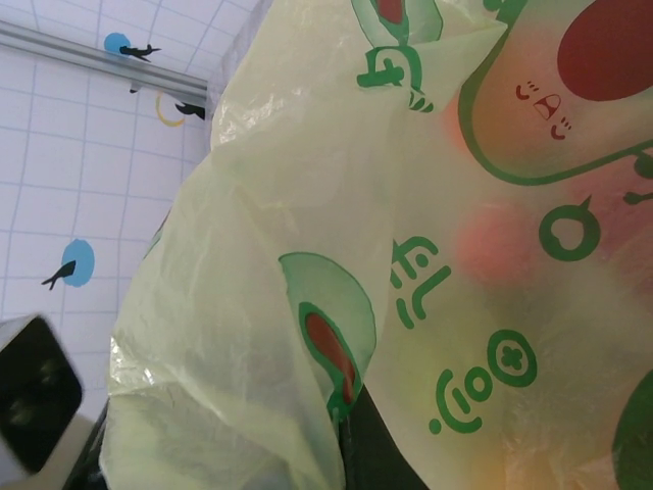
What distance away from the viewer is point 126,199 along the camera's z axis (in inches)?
29.63

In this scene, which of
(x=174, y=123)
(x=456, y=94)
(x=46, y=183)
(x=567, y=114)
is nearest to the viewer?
(x=567, y=114)

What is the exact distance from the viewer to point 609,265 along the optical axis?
161mm

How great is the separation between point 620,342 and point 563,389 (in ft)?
0.106

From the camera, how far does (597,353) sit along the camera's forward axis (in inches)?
6.41

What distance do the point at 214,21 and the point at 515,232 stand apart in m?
0.631

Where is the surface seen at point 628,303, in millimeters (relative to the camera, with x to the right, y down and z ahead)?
(115, 22, 153)

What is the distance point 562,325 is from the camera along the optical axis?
17.6 centimetres

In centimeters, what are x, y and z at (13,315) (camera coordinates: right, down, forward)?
(-51.9, 11.5, 64.7)

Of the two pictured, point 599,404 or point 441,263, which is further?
point 441,263

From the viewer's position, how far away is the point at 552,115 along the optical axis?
185mm

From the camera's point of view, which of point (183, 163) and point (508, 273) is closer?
point (508, 273)

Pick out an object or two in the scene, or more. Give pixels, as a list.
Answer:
- film (307, 204)

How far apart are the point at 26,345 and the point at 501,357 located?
0.201 meters

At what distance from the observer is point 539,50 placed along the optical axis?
0.186 m

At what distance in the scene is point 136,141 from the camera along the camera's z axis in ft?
2.531

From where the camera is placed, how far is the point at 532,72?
0.190 m

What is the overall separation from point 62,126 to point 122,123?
3.91 inches
